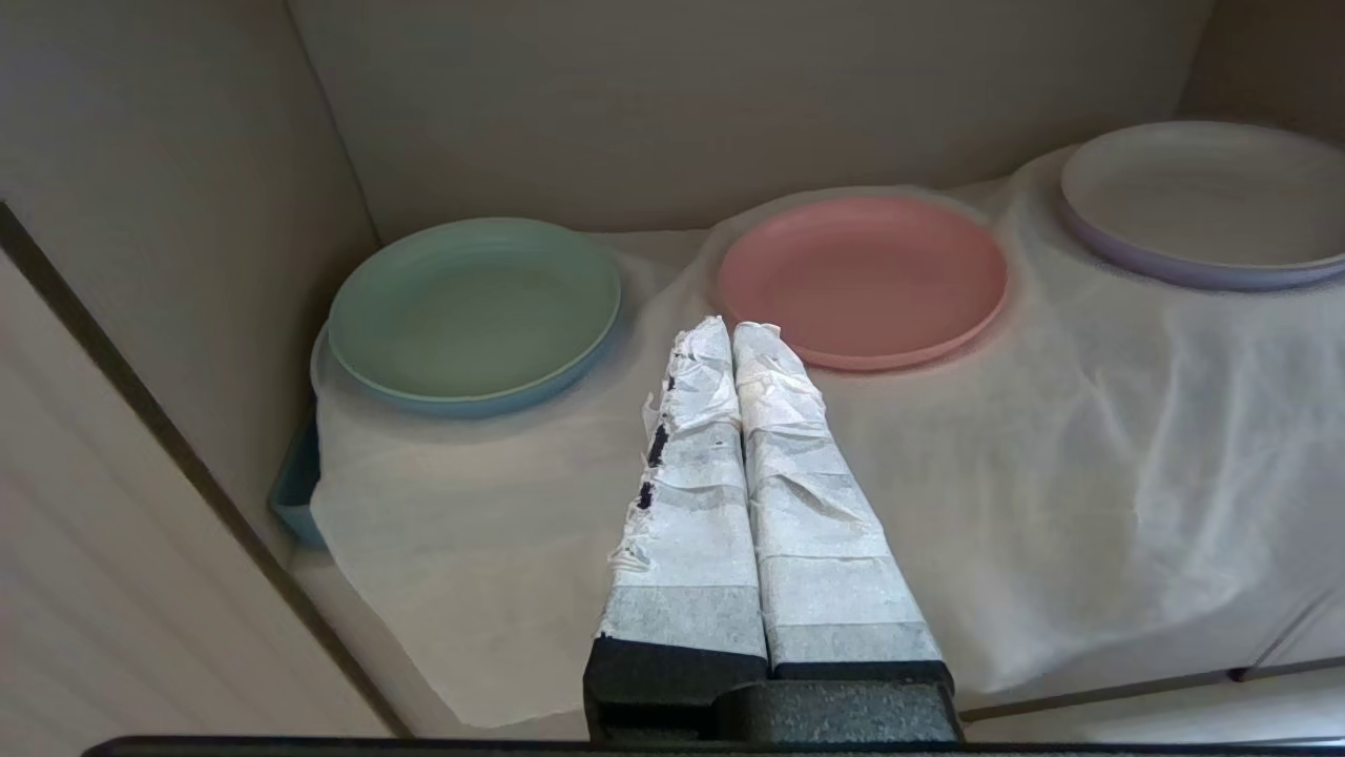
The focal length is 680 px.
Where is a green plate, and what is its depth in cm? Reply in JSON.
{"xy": [473, 305], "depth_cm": 49.9}
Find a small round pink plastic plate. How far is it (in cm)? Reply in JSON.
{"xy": [862, 280], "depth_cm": 50.1}
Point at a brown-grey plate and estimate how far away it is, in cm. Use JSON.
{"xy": [1208, 200], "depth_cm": 51.5}
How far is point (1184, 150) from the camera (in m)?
0.55
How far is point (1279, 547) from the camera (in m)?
0.48
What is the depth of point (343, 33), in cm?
54.7
